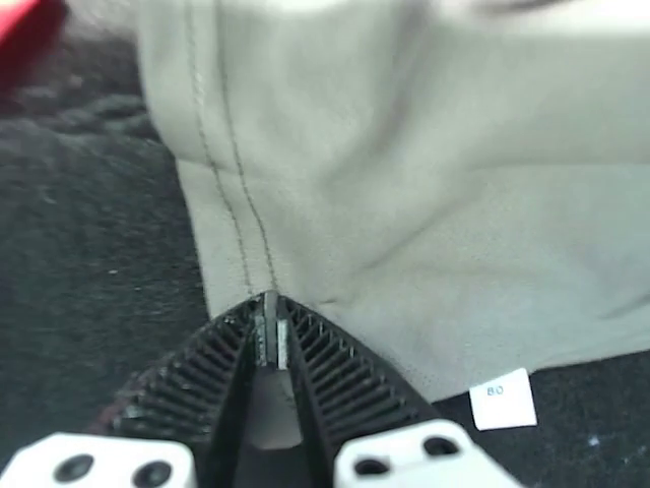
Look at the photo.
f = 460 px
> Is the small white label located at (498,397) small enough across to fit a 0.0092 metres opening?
no
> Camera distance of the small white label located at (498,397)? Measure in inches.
The distance between the lens and the small white label located at (498,397) is 6.4 inches.
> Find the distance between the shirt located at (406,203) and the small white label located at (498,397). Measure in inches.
The distance separating the shirt located at (406,203) and the small white label located at (498,397) is roughly 3.1 inches.
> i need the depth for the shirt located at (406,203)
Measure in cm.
The camera is separated from the shirt located at (406,203) by 14.2 centimetres.
